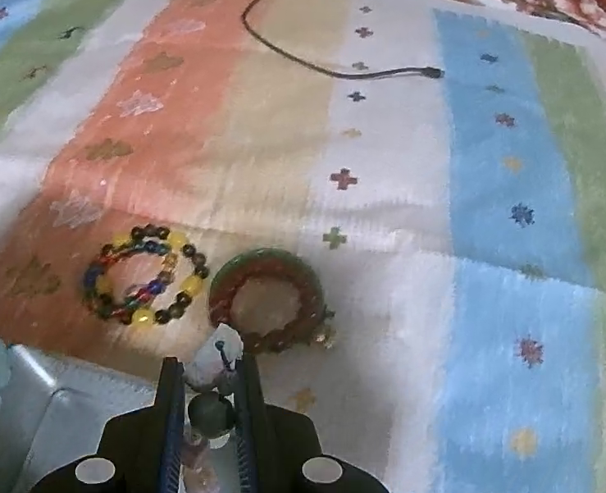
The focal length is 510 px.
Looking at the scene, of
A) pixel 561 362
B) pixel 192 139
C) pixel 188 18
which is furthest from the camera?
pixel 188 18

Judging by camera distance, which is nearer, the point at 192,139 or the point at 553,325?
the point at 553,325

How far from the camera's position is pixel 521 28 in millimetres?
568

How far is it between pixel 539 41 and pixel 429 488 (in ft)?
1.79

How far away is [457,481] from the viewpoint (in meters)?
0.25

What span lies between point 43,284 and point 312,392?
18.9 cm

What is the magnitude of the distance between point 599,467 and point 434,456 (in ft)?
0.38

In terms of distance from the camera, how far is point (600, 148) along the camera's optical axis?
436mm

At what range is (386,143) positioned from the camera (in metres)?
0.41

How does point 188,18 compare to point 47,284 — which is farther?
point 188,18

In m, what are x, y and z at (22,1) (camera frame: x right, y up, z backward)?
(-0.363, 0.338, -0.545)

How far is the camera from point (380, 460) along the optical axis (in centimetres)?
25.6

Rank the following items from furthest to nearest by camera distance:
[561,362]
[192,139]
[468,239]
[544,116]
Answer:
[544,116] > [192,139] > [468,239] > [561,362]

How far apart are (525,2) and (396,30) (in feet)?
0.87

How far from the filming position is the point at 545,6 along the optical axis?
625mm

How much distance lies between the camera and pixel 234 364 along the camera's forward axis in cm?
11.2

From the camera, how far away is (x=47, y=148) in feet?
1.25

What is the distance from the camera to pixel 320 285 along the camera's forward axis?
0.32 metres

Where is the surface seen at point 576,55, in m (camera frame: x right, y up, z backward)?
(0.360, 0.240, -0.547)

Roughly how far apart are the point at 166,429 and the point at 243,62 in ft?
1.44

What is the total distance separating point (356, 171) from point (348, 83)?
4.72 inches

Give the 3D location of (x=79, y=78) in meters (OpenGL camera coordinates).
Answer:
(-0.217, 0.170, -0.446)
